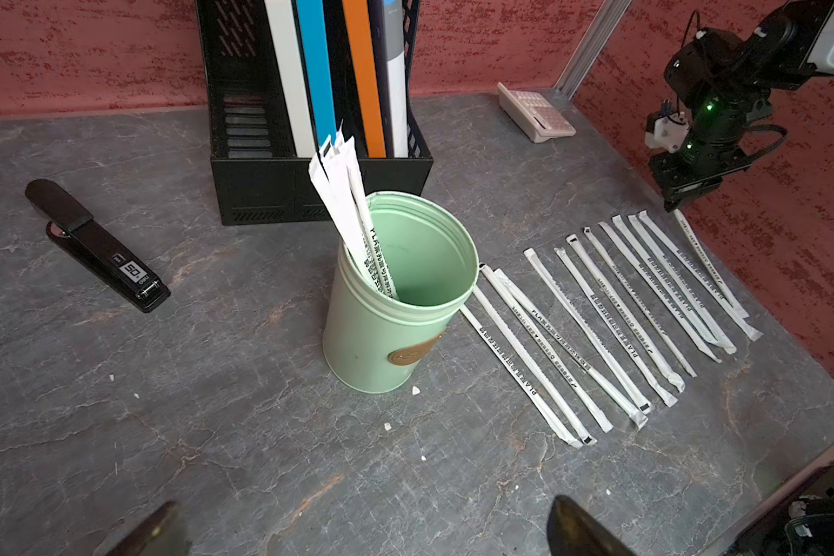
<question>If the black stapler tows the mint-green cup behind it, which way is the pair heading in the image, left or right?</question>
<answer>left</answer>
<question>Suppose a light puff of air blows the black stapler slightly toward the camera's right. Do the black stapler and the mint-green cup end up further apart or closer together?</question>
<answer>closer together</answer>
